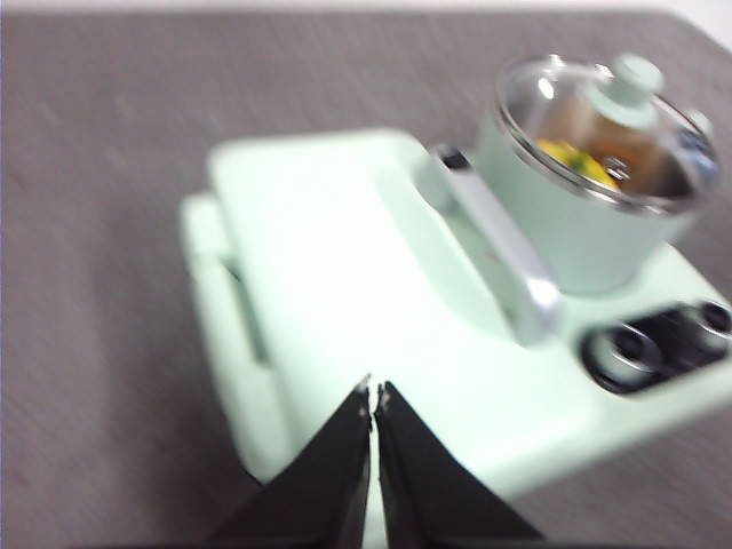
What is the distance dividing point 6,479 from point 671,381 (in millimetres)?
403

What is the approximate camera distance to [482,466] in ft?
0.818

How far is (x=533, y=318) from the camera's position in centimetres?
28.3

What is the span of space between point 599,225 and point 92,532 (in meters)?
0.338

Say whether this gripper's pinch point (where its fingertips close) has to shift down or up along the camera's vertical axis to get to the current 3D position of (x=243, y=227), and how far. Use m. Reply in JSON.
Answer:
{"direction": "up", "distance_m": 0.059}

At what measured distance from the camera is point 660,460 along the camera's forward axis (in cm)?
36.7

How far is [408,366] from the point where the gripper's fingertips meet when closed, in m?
0.152

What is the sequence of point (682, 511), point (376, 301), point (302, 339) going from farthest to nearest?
1. point (682, 511)
2. point (376, 301)
3. point (302, 339)

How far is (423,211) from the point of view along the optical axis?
0.352m

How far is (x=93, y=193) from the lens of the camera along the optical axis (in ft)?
1.387

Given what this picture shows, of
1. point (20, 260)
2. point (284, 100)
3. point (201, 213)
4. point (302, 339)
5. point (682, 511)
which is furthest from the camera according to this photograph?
point (284, 100)

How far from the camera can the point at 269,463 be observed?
24.3 centimetres

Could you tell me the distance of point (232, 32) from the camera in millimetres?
617

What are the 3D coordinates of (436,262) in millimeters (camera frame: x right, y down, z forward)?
(38, -8, 323)

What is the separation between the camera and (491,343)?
29.2 cm

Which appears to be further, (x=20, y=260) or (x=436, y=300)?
(x=20, y=260)

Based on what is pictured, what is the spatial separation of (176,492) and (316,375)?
0.116m

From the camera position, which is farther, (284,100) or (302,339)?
(284,100)

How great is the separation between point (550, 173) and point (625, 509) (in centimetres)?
22.3

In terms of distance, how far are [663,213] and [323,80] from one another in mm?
407

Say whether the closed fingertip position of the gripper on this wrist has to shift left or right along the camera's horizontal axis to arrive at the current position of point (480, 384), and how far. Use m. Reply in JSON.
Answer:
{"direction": "right", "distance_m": 0.055}

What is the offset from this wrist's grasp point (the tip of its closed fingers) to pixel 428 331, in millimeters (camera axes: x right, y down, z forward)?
(29, 2, 166)

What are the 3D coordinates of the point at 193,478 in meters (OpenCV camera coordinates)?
(-0.105, 0.118, 0.303)

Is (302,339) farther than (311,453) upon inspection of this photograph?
Yes

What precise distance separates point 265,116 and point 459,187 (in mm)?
289

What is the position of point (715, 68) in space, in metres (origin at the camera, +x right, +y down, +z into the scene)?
(0.540, -0.329, 0.824)

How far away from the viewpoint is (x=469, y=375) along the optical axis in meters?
0.276
